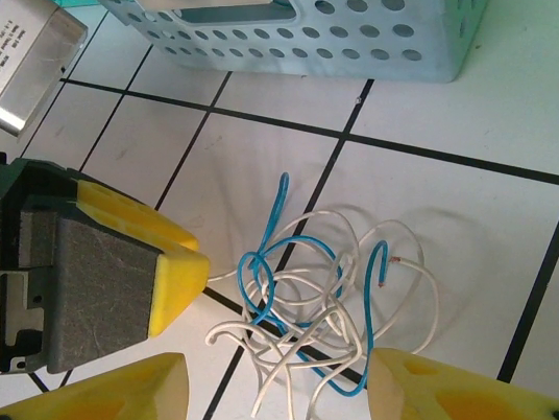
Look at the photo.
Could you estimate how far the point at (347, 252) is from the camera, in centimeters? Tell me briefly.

The camera is separated from the point at (347, 252) by 18.4 cm.

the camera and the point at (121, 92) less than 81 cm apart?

yep

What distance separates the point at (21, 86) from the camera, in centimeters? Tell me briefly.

Seen from the camera, the point at (21, 86) lies at a depth of 12.5 cm.

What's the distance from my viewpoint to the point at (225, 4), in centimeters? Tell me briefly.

Measured from the camera, the point at (225, 4) is 17.3 cm away.

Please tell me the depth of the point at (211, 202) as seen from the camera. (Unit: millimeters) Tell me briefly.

From where the picture was taken, the point at (211, 202) is about 235 mm away.

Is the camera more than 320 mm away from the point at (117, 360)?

nope

